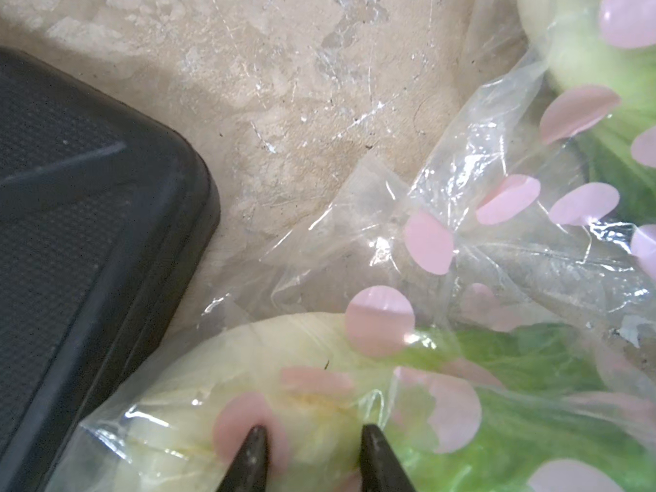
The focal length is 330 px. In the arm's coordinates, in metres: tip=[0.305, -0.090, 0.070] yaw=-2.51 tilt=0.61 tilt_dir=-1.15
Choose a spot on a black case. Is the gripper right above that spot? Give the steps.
Black case: pixel (6, 227)
Where the gripper would land: (317, 446)
Gap right in the picture ≈ -0.086 m
Gap up in the picture ≈ 0.059 m
Picture right, in the arm's axes = (cos(yaw), sin(yaw)) = (cos(-2.51), sin(-2.51)) = (-0.807, -0.590)
Picture up, in the arm's axes = (-sin(yaw), cos(yaw)) = (0.590, -0.807)
Move = gap right * picture right + gap up * picture up = -0.086 * (-0.807, -0.590) + 0.059 * (0.590, -0.807) = (0.104, 0.003) m
New position = tip + move = (0.305, -0.090) + (0.104, 0.003) = (0.409, -0.087) m
Length of the move = sqrt(0.104^2 + 0.003^2) = 0.104 m
Lined up (within 0.02 m)? 0.104 >= 0.02, so no
